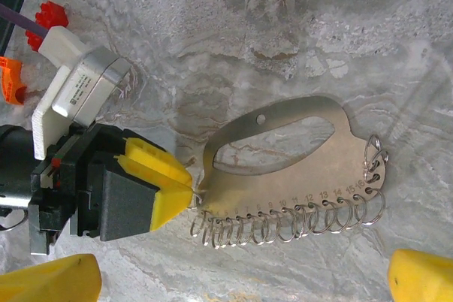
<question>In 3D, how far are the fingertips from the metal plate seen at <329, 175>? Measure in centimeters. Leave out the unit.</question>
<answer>12.1</answer>
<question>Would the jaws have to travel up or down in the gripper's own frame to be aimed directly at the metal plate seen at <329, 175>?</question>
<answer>down</answer>
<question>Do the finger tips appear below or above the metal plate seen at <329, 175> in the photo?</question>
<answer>below</answer>
